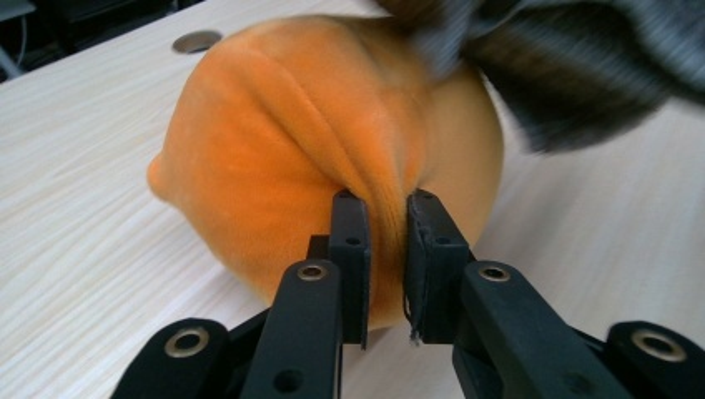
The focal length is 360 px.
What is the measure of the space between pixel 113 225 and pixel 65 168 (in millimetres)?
76

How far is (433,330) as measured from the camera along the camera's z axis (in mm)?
82

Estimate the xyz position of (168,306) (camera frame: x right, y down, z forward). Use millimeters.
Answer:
(-91, 53, 177)

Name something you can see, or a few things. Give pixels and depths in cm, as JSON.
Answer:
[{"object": "orange plush cushion", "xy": [333, 158], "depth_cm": 9.9}]

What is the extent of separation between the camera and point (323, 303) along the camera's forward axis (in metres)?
0.06

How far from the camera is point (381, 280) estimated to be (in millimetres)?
99

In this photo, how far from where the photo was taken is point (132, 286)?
185 mm

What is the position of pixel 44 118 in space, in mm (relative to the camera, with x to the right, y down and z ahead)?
(-249, -65, 289)

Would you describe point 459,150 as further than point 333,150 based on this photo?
Yes

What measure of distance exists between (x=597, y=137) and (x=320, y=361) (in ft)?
0.40

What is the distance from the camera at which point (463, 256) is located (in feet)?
0.25

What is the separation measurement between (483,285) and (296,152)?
0.239 ft

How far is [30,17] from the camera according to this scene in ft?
4.25

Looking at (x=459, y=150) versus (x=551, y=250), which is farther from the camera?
(x=551, y=250)

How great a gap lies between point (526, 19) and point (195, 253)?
0.18 m

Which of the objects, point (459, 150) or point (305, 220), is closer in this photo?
point (305, 220)

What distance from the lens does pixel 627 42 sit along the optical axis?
0.09 m

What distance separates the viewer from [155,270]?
0.19 meters
